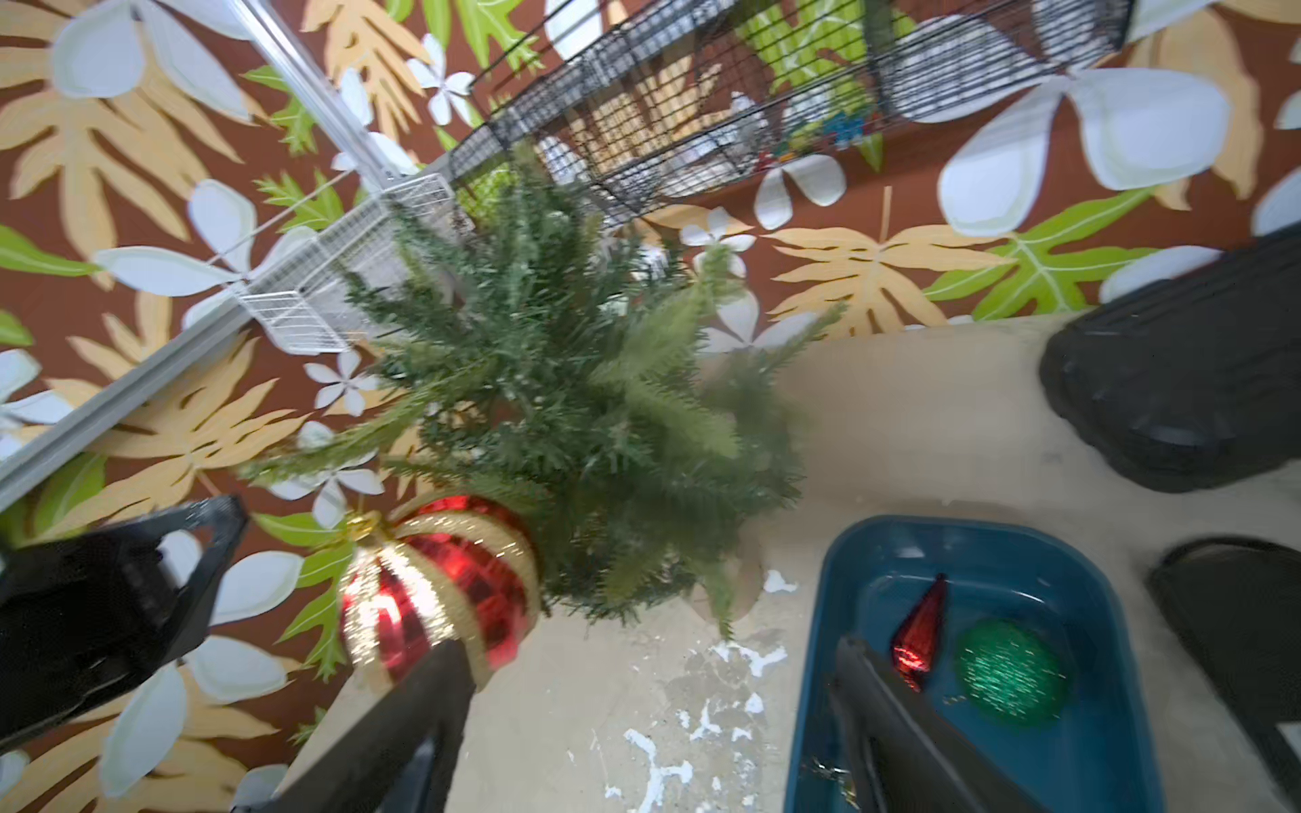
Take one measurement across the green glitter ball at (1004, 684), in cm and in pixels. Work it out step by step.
True size ≈ 5.3 cm
Edge pixels: (989, 712), (1032, 633)
Apparent size = √((1032 − 989)² + (712 − 633)²) = 90 px
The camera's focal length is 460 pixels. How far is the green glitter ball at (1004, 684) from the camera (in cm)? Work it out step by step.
Depth = focal length × true size ÷ apparent size = 460 × 5.3 ÷ 90 = 27.1 cm
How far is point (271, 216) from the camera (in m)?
0.63
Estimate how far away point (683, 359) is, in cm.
22.3
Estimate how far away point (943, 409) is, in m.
0.46
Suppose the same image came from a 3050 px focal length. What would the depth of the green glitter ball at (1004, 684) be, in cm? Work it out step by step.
Depth = focal length × true size ÷ apparent size = 3050 × 5.3 ÷ 90 = 179.6 cm
